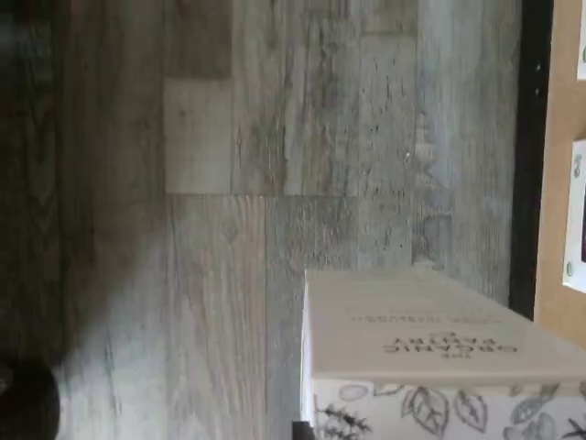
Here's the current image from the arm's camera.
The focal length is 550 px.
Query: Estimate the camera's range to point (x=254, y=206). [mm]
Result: 530
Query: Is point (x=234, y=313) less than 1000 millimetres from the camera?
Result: Yes
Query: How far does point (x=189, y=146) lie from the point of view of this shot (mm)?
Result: 525
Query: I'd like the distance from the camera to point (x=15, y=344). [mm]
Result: 541
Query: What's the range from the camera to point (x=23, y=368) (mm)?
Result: 535
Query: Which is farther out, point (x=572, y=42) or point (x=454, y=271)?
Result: point (x=454, y=271)
